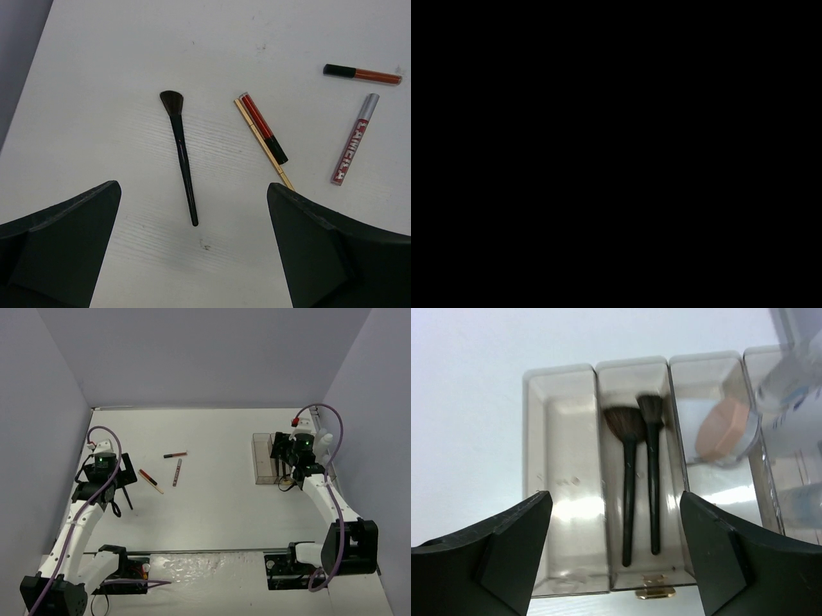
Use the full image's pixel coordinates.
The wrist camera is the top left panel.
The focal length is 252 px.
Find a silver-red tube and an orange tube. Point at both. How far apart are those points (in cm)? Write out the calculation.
Silver-red tube: at (353, 149), depth ≈ 32.1 cm
Orange tube: at (363, 73), depth ≈ 32.8 cm
Offset in the image plane ≈ 10.3 cm
Depth offset = 32.8 − 32.1 = 0.7 cm
Total distance = √(offset in the image plane² + depth offset²) = √(10.3² + 0.7²) = 10.3 cm
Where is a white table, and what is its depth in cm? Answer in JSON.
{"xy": [116, 77], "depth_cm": 32.6}
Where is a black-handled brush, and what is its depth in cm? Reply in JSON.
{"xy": [183, 157], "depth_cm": 31.4}
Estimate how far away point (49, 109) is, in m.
0.32
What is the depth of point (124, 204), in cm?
31.6
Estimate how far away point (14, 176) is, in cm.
31.3
